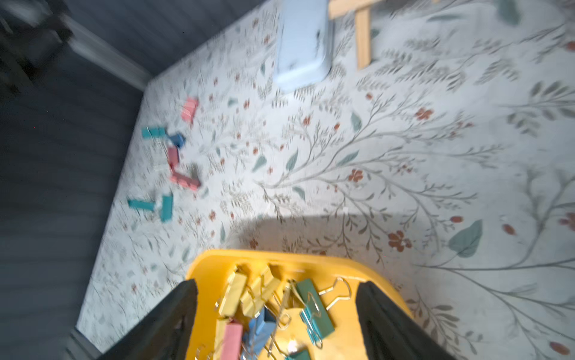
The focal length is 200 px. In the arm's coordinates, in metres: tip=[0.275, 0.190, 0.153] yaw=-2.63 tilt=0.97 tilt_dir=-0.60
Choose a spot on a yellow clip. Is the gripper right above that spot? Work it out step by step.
Yellow clip: pixel (256, 295)
Spot straight below the gripper: (356, 275)
Gap right in the picture ≈ -0.111 m
Gap up in the picture ≈ -0.024 m
Picture right, in the arm's axes = (cos(yaw), sin(yaw)) = (cos(-2.63), sin(-2.63)) = (-0.872, -0.490)
Picture up, in the arm's axes = (-sin(yaw), cos(yaw)) = (0.490, -0.872)
Move = gap right × picture right + gap up × picture up = -0.111 × (-0.872, -0.490) + (-0.024) × (0.490, -0.872) = (0.085, 0.075) m
Goal = tip + move = (0.275, 0.190) + (0.085, 0.075) = (0.360, 0.265) m
Distance to move = √(0.085² + 0.075²) = 0.113 m
Lined up (within 0.02 m)? 0.113 ≥ 0.02, so no
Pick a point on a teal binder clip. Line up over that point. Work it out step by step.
Teal binder clip: pixel (166, 199)
Spot straight below the gripper: (356, 275)
Gap right in the picture ≈ -0.370 m
Gap up in the picture ≈ 0.123 m
Picture right, in the arm's axes = (cos(yaw), sin(yaw)) = (cos(-2.63), sin(-2.63)) = (-0.872, -0.490)
Picture up, in the arm's axes = (-sin(yaw), cos(yaw)) = (0.490, -0.872)
Move = gap right × picture right + gap up × picture up = -0.370 × (-0.872, -0.490) + 0.123 × (0.490, -0.872) = (0.383, 0.074) m
Goal = tip + move = (0.275, 0.190) + (0.383, 0.074) = (0.658, 0.264) m
Distance to move = √(0.383² + 0.074²) = 0.390 m
Already lined up (within 0.02 m)? 0.390 ≥ 0.02, so no
